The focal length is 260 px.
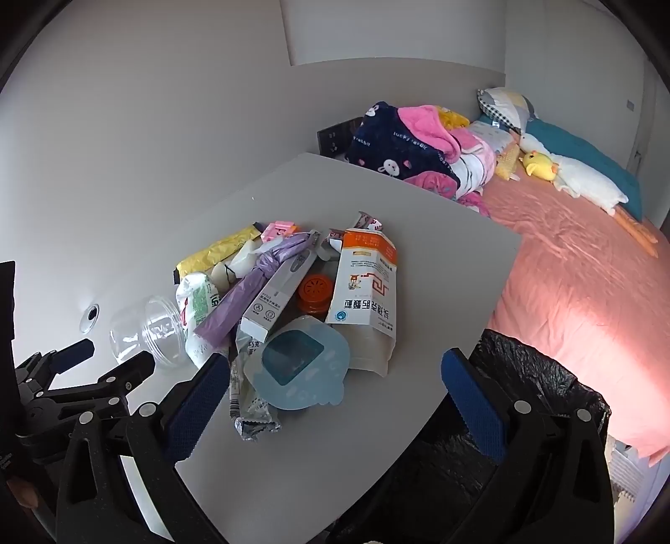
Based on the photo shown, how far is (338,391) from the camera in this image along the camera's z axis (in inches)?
6.02

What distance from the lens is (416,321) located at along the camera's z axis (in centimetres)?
25.6

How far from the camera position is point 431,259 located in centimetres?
30.6

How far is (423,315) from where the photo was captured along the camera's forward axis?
10.19 inches

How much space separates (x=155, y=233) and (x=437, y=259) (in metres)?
0.47

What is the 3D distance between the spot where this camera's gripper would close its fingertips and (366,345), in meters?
0.09

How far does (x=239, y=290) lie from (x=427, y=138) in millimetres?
518

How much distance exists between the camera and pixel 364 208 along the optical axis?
382 millimetres

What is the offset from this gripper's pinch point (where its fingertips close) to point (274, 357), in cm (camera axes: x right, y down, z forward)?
(-5.2, 2.7, 7.4)

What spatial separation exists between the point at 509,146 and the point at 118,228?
164.9cm

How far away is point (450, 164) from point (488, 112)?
121.8 centimetres

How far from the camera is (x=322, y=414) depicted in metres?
0.20

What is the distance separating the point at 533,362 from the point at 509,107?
168.3 cm

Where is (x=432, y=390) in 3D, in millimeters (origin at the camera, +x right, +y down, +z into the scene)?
(89, 100, 208)

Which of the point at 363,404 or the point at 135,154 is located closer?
the point at 363,404

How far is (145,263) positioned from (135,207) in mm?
103

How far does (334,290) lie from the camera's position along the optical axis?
0.25 meters

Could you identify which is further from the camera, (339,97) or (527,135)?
(527,135)

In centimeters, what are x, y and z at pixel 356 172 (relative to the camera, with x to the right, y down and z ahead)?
(4.0, -20.9, 46.1)

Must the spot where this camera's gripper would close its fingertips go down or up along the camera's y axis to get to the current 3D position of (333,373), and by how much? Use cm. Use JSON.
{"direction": "down", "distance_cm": 2.6}

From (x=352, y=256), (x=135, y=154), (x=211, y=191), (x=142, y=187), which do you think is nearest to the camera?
(x=352, y=256)

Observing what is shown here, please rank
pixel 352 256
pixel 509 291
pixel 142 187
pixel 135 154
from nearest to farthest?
pixel 352 256, pixel 135 154, pixel 142 187, pixel 509 291

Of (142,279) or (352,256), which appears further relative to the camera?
(142,279)

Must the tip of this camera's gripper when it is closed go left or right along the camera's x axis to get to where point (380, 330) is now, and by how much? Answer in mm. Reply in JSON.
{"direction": "right", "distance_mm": 37}

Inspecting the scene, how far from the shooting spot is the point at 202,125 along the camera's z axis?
34.7cm

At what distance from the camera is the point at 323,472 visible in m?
0.17

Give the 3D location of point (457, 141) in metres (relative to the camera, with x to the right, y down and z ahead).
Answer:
(0.285, -0.327, 0.488)
